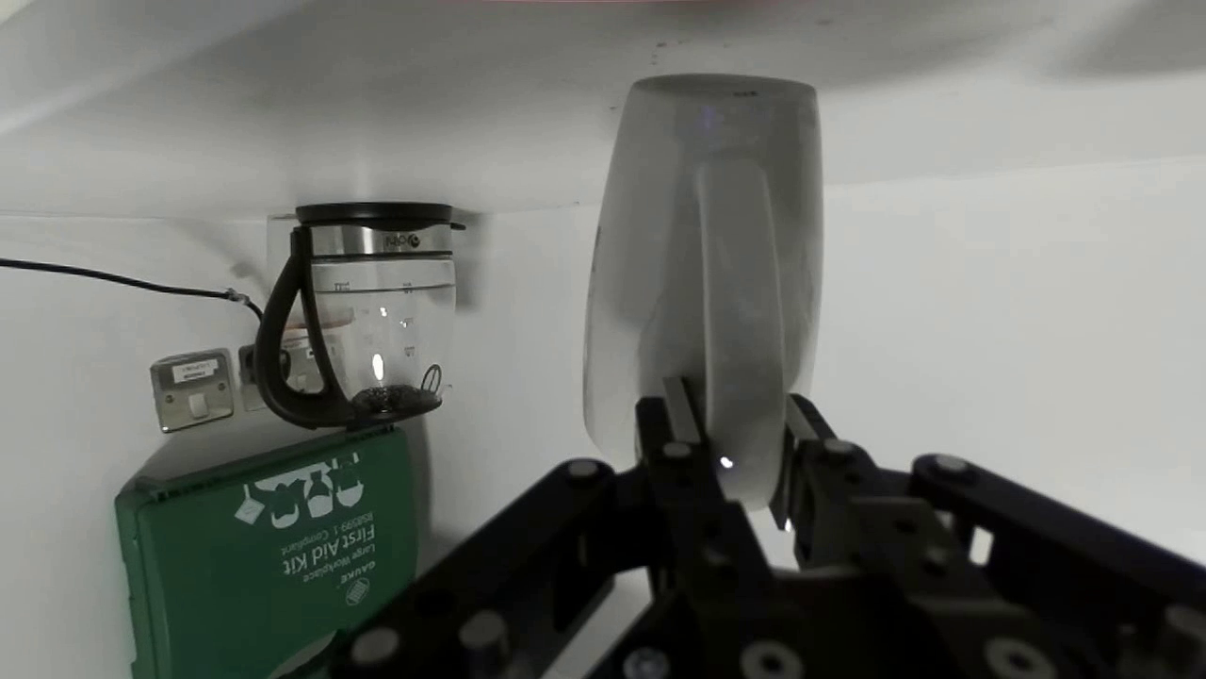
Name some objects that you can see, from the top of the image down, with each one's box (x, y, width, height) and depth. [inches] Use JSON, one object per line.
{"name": "glass coffee carafe", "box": [255, 203, 204, 225], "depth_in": 26.4}
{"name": "metal wall switch", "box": [151, 349, 83, 84], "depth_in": 30.6}
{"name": "green first aid kit", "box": [116, 429, 301, 250], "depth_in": 28.8}

